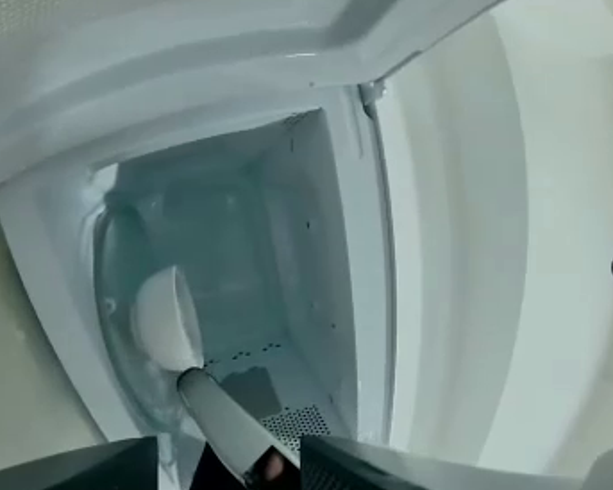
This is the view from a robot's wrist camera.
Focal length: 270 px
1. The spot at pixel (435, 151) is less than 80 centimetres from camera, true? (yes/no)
yes
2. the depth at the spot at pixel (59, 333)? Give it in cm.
The spot at pixel (59, 333) has a depth from the camera of 11.6 centimetres.
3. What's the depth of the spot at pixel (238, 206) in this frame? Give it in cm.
The spot at pixel (238, 206) sits 39.1 centimetres from the camera.
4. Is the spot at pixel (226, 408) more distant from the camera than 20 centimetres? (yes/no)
no
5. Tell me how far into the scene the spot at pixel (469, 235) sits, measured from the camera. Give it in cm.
From where the picture was taken, the spot at pixel (469, 235) is about 62.1 centimetres away.
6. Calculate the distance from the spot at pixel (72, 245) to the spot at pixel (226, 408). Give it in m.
The 3D distance between the spot at pixel (72, 245) and the spot at pixel (226, 408) comes to 0.149 metres.
